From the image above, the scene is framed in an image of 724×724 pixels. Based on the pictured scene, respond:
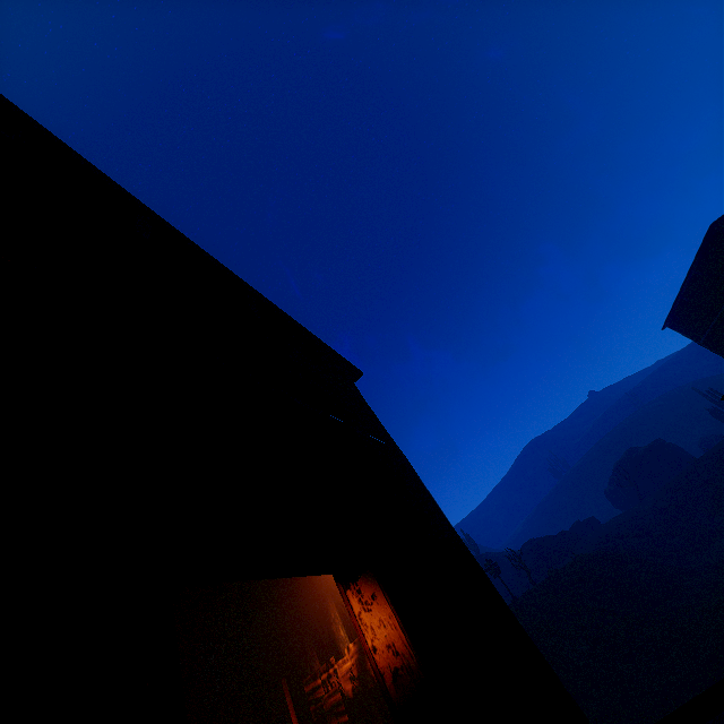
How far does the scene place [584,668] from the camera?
692 inches

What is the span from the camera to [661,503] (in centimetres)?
3566

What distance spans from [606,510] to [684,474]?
3168 centimetres

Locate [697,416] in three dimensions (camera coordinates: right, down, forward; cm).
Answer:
(5391, 882, 5819)

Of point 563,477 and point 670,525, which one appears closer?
point 670,525

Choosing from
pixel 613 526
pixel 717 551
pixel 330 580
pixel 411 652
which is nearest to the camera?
pixel 411 652

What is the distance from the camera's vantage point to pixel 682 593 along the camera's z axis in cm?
2139

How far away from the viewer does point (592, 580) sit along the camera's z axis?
24688 mm

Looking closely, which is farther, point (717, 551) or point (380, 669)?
point (717, 551)

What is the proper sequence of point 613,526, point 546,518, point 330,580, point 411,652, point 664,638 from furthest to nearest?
point 546,518
point 613,526
point 664,638
point 330,580
point 411,652

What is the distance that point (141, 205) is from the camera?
4004 millimetres

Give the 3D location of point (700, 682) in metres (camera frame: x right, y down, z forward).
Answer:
(14.59, 13.82, 15.59)

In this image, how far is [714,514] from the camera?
30578 millimetres

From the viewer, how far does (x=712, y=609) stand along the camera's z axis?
18.0 metres

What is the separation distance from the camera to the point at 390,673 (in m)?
2.20

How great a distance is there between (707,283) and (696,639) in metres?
17.7

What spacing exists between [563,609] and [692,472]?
929 inches

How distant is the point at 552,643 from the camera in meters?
19.3

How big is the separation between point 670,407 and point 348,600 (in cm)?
8133

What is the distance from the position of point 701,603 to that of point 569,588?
713 cm

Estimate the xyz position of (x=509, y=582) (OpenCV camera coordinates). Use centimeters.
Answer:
(1905, 2840, 4672)

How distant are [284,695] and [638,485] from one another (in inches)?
2140

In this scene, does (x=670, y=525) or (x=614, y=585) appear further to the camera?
(x=670, y=525)
